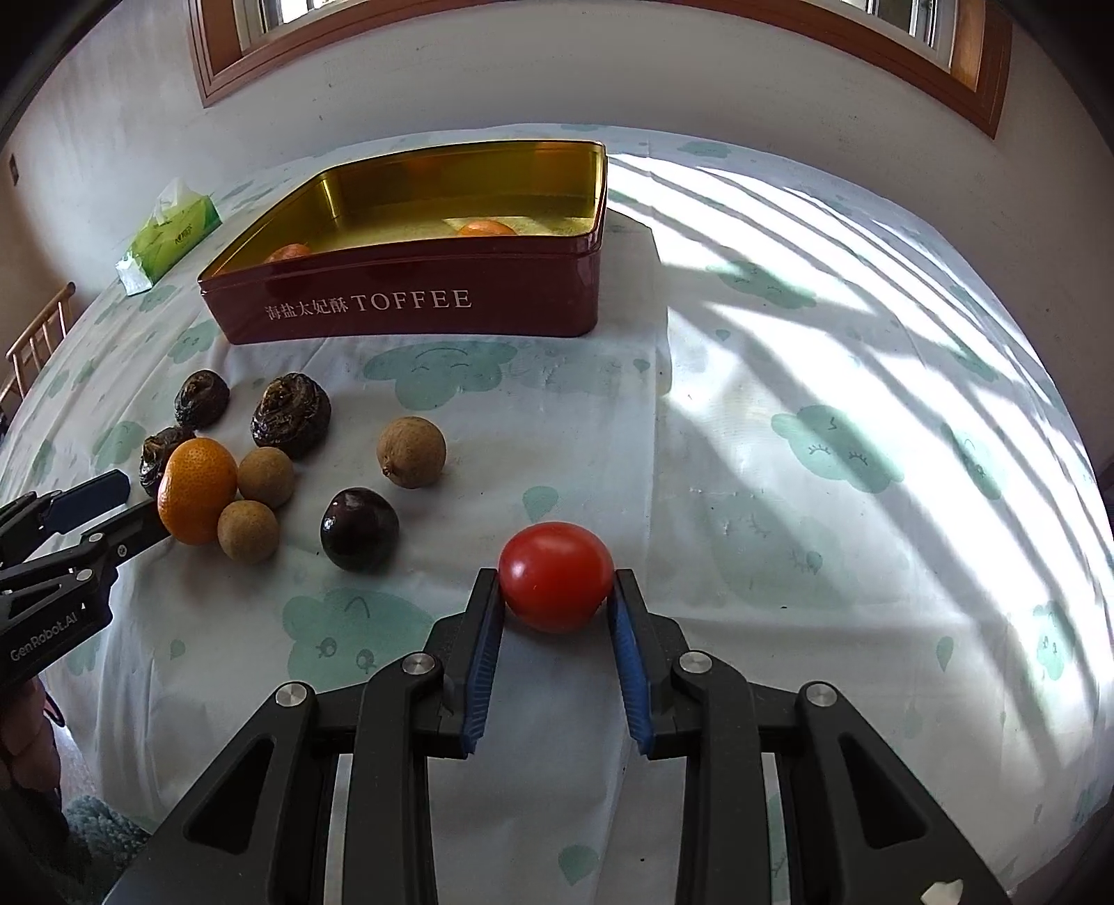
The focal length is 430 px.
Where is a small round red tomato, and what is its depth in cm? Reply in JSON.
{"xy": [555, 575], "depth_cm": 10.4}
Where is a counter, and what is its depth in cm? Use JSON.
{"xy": [801, 446], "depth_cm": 15.5}
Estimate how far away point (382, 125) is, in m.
0.53
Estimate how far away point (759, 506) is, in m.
0.14
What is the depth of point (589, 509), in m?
0.14
